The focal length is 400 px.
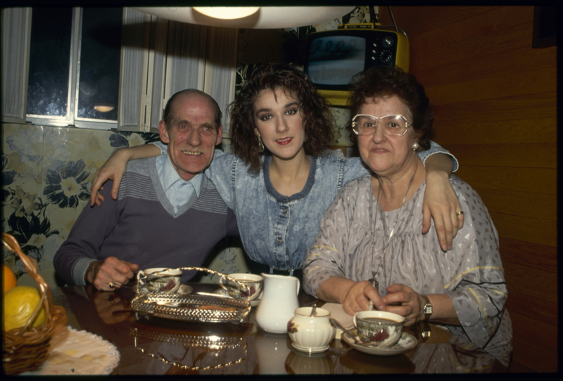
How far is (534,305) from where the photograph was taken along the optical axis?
83.4 inches

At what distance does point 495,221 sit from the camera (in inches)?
91.5

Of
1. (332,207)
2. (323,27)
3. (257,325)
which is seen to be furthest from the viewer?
(323,27)

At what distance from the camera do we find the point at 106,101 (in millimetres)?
2764

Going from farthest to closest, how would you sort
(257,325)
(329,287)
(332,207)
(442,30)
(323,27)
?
1. (323,27)
2. (442,30)
3. (332,207)
4. (329,287)
5. (257,325)

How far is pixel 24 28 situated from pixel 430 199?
103 inches

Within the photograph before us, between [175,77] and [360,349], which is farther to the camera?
[175,77]

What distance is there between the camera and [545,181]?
2045mm

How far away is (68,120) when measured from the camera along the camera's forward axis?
8.64 feet

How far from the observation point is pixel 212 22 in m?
1.25

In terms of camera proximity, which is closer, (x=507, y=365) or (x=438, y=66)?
(x=507, y=365)

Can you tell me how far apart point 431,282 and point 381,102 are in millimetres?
706

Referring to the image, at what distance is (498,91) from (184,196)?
1.87m

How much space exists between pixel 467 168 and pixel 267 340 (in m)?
2.00

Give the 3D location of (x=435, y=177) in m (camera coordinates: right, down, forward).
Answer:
(0.57, -0.05, 1.47)

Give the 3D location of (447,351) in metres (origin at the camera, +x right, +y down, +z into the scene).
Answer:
(0.41, 0.39, 0.97)

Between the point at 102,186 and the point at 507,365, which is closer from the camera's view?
the point at 507,365

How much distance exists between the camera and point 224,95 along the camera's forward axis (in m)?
3.04

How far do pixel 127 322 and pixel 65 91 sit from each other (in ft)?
6.97

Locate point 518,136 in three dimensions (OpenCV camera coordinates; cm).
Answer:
(130, -30, 219)

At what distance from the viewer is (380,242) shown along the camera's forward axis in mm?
1557

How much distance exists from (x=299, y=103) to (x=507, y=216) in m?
1.36

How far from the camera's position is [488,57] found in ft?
7.81
